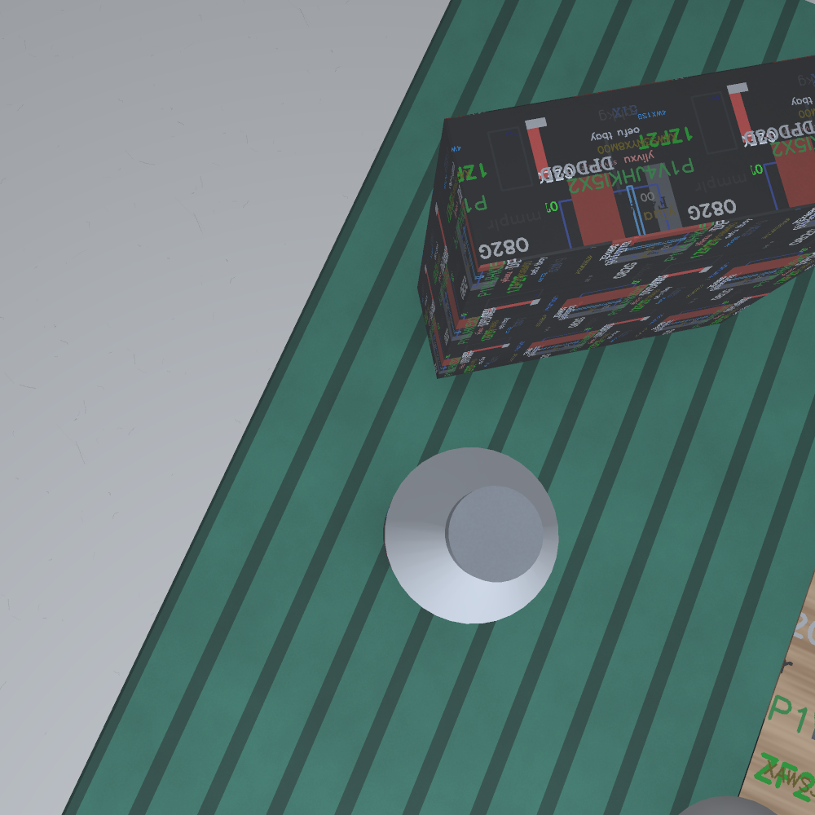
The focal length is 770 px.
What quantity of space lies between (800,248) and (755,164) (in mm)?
72

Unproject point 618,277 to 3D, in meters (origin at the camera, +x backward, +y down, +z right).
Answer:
(-0.316, -0.053, 0.087)

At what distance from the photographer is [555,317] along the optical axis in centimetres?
36.3

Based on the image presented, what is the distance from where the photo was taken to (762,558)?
0.45 metres

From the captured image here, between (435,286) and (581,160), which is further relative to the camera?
(435,286)

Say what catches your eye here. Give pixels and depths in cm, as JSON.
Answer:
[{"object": "bottle", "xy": [473, 535], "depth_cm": 24.1}]

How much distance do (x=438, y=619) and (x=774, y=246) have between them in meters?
0.26

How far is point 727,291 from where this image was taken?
0.38m

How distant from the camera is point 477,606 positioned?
0.28 metres

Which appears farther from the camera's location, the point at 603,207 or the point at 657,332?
the point at 657,332

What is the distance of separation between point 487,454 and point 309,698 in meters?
0.21

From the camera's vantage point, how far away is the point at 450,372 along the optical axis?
0.45 m

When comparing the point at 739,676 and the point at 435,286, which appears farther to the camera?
the point at 739,676

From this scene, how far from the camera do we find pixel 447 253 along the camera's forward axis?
0.33 meters

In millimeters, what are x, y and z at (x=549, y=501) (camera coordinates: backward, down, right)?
(-304, 37, 56)

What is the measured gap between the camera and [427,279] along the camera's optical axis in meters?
0.41

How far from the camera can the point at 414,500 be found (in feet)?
0.95

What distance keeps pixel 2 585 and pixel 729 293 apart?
98.7 centimetres
